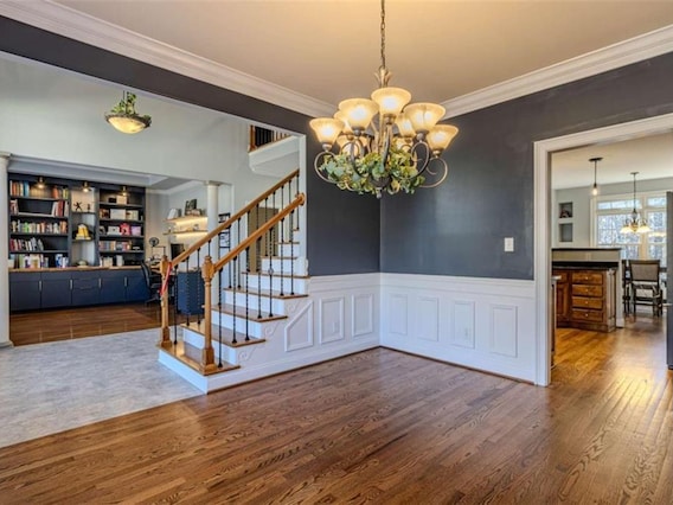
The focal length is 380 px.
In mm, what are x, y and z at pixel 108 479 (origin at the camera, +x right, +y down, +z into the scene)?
(-1243, 1238, 2083)

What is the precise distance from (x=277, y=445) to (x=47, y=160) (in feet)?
18.5

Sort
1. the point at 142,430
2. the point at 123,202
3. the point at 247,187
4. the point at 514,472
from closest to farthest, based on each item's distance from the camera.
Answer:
the point at 514,472 < the point at 142,430 < the point at 247,187 < the point at 123,202

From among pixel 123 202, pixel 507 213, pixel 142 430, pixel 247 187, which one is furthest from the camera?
pixel 123 202

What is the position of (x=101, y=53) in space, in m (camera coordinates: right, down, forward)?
(-1.68, -1.42, 2.74)

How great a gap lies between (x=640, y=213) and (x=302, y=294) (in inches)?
339

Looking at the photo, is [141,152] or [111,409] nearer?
[111,409]

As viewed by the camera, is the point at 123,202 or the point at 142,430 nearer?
the point at 142,430

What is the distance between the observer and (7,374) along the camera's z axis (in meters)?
3.83

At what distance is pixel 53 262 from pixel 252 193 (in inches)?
181

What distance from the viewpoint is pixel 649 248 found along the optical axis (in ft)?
27.7

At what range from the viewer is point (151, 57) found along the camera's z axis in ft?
9.63

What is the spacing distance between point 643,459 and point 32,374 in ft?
16.8

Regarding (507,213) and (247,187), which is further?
(247,187)

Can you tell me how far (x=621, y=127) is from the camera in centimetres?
297

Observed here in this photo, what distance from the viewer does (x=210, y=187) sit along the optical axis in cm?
734

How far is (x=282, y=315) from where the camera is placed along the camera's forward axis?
389 cm

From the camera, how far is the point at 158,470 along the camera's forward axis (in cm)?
217

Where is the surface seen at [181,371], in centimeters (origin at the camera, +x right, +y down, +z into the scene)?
(-151, 117, 373)

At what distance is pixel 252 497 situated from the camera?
1931 millimetres

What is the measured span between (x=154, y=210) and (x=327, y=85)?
302 inches

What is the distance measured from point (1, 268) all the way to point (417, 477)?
221 inches

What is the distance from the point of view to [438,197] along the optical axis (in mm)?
4231
